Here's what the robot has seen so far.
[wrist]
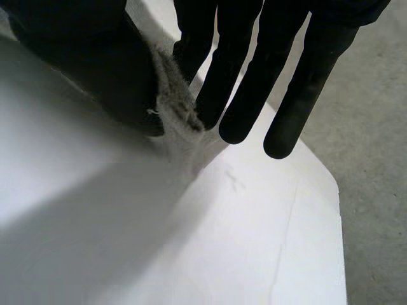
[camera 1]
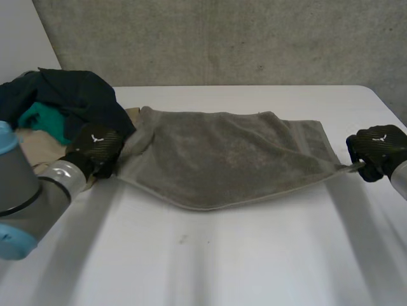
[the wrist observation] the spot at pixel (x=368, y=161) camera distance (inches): 24.3
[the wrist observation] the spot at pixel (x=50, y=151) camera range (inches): 8.0
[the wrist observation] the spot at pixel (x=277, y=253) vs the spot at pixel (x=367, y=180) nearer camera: spot at pixel (x=277, y=253)
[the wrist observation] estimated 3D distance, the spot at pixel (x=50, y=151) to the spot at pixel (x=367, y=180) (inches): 27.6
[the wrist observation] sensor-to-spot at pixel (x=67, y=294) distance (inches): 6.1
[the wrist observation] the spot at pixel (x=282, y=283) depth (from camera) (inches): 11.2
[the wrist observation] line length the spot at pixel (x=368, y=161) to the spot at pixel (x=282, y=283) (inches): 18.9
